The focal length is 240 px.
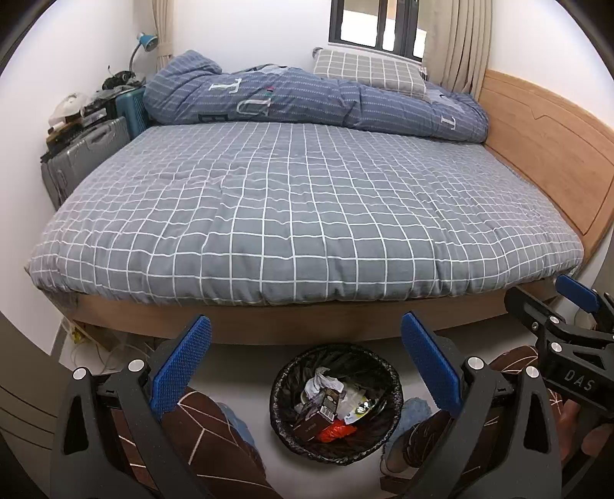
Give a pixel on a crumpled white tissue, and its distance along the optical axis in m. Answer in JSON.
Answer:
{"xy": [320, 382], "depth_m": 0.551}

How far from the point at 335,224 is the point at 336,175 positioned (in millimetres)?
200

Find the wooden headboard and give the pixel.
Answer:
(545,146)

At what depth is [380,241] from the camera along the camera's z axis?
0.365 metres

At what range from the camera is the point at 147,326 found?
44.7cm

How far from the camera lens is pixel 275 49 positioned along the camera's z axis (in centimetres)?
100.4

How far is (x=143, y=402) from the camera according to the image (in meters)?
0.048

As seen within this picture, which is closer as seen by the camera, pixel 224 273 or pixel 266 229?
pixel 224 273

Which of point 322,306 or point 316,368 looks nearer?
point 322,306

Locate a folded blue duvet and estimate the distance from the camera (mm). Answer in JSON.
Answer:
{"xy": [307, 99], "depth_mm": 845}

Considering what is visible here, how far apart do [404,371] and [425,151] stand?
0.866 metres

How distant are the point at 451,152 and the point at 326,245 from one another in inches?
39.77

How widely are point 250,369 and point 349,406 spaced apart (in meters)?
0.335

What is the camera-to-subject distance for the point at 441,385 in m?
0.067

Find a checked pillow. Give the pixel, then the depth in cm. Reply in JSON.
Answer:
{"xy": [368, 70], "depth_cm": 93.1}

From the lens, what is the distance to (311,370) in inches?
21.46

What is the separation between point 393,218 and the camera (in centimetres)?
41.5

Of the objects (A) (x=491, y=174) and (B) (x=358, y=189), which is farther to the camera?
(A) (x=491, y=174)

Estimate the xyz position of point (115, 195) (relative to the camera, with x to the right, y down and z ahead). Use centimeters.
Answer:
(-46.2, -13.8, 42.7)

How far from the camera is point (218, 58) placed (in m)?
0.971

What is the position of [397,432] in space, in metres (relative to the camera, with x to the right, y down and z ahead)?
(0.277, 0.537, 0.514)
